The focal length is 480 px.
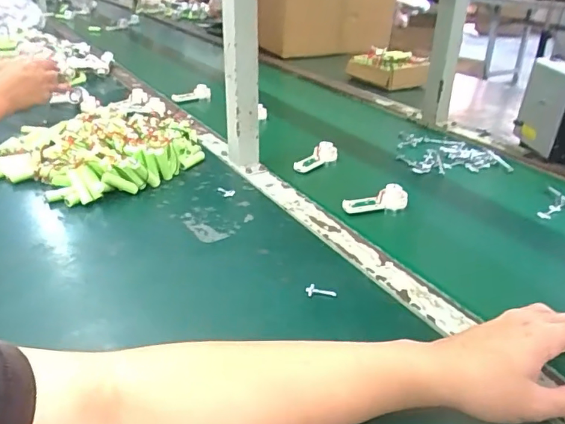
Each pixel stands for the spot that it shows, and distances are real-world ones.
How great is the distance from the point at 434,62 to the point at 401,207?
441 mm

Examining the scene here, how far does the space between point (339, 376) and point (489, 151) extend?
25.67 inches

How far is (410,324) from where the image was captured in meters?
0.468

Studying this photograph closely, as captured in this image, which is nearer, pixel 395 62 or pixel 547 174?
pixel 547 174

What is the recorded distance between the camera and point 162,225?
62.8cm

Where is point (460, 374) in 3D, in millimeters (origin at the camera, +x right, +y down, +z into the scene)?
(131, 119, 355)

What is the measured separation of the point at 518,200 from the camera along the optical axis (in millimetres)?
719

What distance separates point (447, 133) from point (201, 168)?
19.73 inches

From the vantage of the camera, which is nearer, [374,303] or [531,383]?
[531,383]

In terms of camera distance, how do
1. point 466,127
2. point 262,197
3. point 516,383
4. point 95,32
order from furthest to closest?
point 95,32, point 466,127, point 262,197, point 516,383

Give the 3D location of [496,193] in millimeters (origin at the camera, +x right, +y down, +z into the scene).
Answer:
(329, -29, 744)

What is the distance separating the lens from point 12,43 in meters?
1.385

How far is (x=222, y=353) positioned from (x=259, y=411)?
0.048 m

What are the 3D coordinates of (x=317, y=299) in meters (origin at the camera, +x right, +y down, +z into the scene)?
(0.036, 0.090, 0.499)

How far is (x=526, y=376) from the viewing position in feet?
1.170

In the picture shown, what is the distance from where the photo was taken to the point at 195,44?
1.975 m

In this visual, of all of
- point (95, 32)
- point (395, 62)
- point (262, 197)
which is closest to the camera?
point (262, 197)

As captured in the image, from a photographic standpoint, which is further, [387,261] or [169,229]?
[169,229]

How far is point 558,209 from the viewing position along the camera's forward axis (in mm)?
697

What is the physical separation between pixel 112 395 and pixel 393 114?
0.955 meters

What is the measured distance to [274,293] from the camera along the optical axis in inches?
20.20

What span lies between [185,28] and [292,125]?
1239 millimetres

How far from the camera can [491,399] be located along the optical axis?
354 mm
